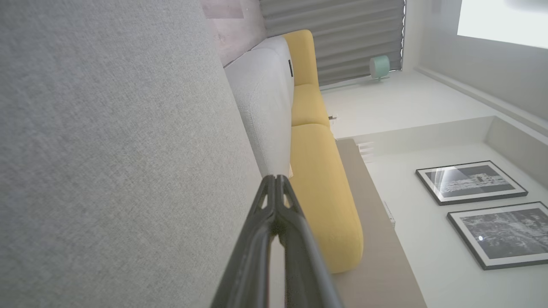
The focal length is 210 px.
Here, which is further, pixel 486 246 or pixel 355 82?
pixel 355 82

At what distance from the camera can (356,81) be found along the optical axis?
136.52 inches

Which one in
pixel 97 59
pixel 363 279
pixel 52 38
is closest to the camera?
pixel 52 38

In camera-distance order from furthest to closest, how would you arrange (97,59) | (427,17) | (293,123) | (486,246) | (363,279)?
(427,17)
(293,123)
(486,246)
(363,279)
(97,59)

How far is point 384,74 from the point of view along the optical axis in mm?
2982

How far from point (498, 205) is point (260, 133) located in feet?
5.740

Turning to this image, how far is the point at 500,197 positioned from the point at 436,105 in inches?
47.86

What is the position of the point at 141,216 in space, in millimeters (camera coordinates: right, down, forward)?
(-101, 41, 157)

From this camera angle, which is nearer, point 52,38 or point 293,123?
point 52,38

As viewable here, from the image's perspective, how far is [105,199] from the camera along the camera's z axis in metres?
0.133

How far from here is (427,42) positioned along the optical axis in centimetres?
304.1

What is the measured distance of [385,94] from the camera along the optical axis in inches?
108.42

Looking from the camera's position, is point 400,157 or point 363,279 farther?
point 400,157

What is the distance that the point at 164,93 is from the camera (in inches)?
7.77

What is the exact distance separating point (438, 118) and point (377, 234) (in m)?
1.563

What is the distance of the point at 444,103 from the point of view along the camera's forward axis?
7.278ft

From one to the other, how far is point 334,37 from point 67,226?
3.923m

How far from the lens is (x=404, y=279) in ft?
3.054

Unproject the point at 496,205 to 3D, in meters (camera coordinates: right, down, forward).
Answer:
(1.524, 0.292, 1.347)

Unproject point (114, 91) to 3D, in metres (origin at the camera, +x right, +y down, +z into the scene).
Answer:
(-0.114, -0.051, 0.147)

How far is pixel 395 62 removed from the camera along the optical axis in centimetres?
341.1

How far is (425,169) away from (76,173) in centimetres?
219.7

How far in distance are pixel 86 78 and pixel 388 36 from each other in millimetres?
4115
